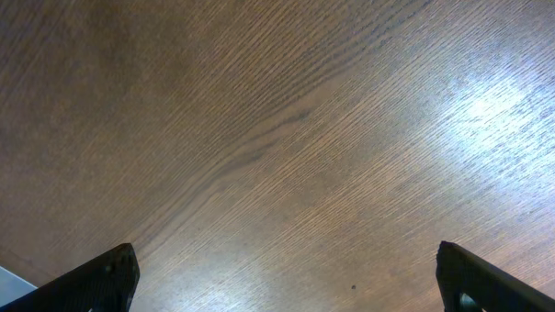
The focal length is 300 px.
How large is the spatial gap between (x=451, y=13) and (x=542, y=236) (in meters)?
0.22

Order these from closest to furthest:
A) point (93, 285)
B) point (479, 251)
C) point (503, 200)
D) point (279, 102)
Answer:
1. point (93, 285)
2. point (279, 102)
3. point (503, 200)
4. point (479, 251)

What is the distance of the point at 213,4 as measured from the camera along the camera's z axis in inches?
7.79

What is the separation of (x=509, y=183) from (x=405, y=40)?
15.3 centimetres

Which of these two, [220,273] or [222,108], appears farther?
[220,273]

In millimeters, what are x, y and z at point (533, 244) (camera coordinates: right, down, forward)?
(234, 81, 269)

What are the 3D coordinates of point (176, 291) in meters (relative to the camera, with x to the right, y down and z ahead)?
(-0.106, 0.143, 0.316)

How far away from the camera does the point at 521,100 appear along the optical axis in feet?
0.70

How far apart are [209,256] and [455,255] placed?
0.25 metres

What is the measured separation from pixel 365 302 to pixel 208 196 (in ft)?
0.65

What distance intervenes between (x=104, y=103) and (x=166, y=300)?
217mm

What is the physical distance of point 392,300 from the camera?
307 millimetres

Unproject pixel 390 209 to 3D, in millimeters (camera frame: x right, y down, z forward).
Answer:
(99, 47, 260)

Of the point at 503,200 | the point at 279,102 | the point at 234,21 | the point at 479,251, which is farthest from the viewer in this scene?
the point at 479,251

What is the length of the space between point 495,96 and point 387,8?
105 millimetres

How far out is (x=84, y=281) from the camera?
0.07 m

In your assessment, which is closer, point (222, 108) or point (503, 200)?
point (222, 108)

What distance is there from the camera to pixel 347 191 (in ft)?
0.83

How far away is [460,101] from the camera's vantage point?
0.711ft

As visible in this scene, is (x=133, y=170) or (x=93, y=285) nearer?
(x=93, y=285)

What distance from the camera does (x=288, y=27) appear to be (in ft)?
0.66

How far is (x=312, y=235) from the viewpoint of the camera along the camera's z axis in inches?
10.85

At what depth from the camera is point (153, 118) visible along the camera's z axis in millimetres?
235
